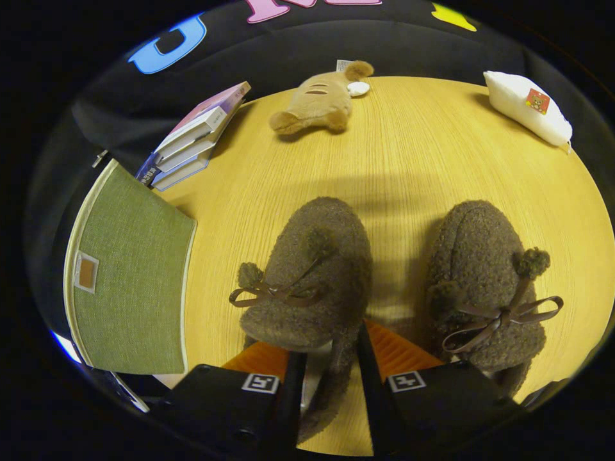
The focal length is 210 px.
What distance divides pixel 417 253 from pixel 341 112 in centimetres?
24.3

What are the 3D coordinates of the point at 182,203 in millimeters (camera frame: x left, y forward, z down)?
(241, 351, -61)

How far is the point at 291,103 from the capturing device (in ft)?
0.898

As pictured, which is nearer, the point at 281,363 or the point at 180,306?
the point at 281,363

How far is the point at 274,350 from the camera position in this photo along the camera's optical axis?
0.097 metres

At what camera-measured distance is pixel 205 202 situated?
321mm

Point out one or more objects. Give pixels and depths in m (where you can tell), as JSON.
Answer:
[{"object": "wooden table", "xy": [431, 160], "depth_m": 0.206}, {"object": "green fabric storage box", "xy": [130, 275]}, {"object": "white padded packet", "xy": [527, 105]}, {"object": "tan plush toy", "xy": [319, 99], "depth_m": 0.252}]

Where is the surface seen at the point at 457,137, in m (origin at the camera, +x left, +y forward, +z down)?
(-0.199, 0.208, -0.152)

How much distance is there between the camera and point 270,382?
6.1 cm

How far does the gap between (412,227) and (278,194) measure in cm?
16.5

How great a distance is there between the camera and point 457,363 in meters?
0.053

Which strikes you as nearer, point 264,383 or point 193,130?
point 264,383

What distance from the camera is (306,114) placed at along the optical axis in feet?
0.850

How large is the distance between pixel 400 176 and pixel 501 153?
0.550 ft

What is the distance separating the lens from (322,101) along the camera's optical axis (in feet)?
0.824

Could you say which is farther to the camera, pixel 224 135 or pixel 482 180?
pixel 224 135

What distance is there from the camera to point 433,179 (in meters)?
0.193

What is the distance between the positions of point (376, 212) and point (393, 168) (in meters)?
0.071
